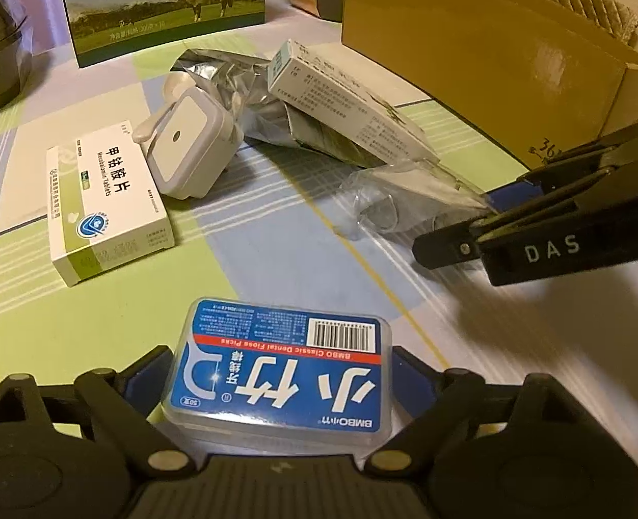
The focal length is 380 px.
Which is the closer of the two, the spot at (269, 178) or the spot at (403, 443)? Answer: the spot at (403, 443)
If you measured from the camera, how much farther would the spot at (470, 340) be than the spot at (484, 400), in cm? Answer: about 9.5 cm
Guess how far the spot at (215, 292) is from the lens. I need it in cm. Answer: about 18.7 cm
